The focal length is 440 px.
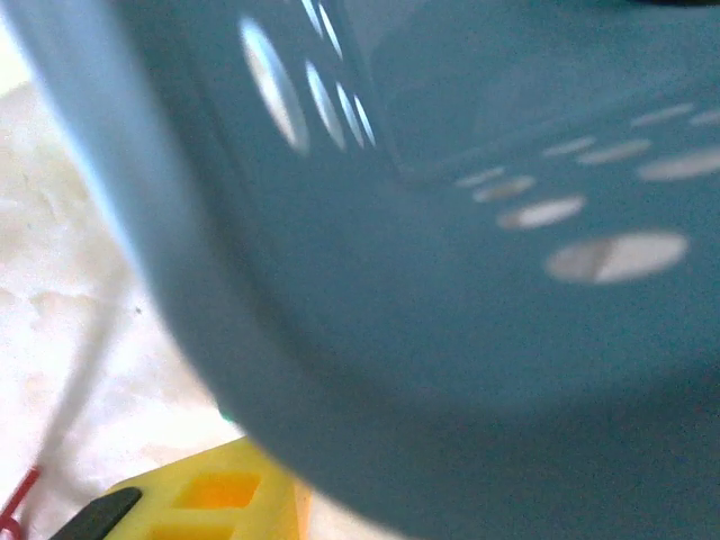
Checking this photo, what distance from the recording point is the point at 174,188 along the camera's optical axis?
10.0cm

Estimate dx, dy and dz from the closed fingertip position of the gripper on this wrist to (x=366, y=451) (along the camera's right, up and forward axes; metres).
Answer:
(0.001, -0.010, 0.020)

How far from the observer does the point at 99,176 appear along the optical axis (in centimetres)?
10.3

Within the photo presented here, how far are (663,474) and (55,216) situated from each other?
0.524 ft

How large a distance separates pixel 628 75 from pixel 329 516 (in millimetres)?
130

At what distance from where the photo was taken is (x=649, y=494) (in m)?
0.106

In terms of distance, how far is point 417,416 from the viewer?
10.9 centimetres

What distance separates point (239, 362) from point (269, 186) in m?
0.044

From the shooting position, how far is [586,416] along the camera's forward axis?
105 mm

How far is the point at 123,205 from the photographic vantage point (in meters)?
0.104

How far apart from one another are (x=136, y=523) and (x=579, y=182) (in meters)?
0.099

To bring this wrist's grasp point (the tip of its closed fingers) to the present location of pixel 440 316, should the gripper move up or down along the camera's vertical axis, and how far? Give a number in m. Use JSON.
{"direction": "up", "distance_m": 0.026}

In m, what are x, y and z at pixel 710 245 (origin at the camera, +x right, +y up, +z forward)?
(0.075, 0.006, 0.094)

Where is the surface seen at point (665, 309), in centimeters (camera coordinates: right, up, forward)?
(6.8, -0.8, 9.8)

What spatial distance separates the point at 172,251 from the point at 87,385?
4.9 centimetres

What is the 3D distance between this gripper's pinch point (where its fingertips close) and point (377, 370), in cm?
1.8

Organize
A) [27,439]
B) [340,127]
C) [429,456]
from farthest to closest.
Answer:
[27,439] > [340,127] > [429,456]

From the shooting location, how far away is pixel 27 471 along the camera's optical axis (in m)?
0.129

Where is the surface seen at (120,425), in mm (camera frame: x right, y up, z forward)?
(-67, -42, 122)

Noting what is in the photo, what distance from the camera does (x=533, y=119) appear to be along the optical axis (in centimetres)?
9.0

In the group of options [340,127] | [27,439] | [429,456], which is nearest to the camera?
[429,456]

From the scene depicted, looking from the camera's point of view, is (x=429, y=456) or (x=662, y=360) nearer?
(x=429, y=456)

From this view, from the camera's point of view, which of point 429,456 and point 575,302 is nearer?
point 429,456

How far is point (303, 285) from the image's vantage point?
0.102 m

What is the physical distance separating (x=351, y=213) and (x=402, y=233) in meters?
0.012

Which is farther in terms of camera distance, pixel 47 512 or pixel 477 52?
pixel 47 512

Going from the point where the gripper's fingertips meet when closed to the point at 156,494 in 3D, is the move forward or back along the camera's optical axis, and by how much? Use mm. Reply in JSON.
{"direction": "back", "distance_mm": 31}
